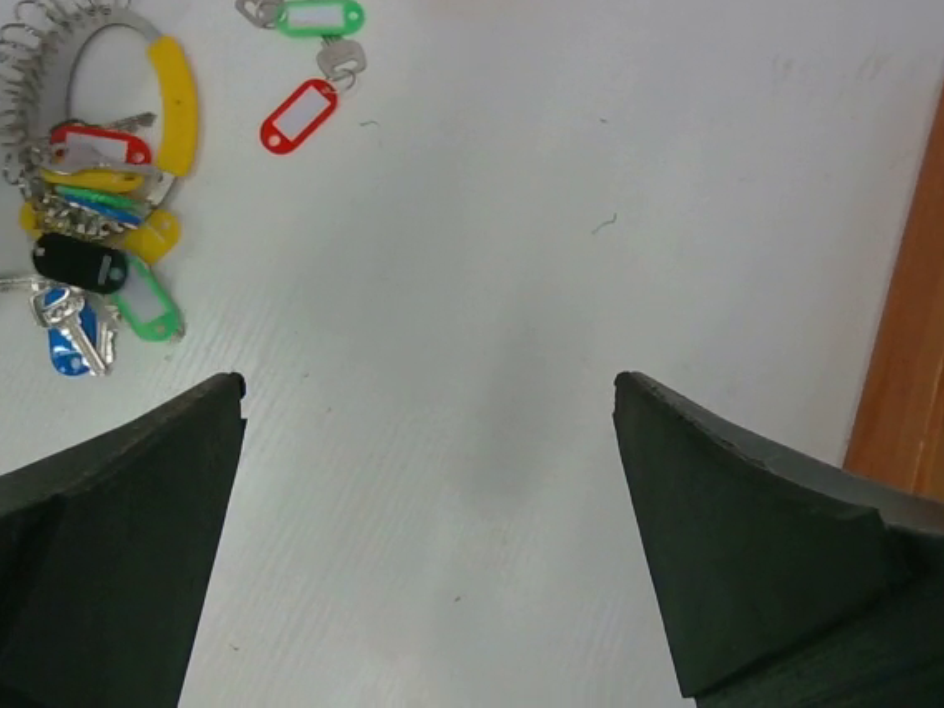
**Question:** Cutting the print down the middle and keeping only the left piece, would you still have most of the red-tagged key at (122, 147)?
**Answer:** yes

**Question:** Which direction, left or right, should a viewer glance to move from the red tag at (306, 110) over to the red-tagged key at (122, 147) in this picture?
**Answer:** left

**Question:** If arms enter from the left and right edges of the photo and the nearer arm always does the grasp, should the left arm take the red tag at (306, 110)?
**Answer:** yes

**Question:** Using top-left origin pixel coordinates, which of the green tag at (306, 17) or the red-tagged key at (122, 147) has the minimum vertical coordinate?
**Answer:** the green tag

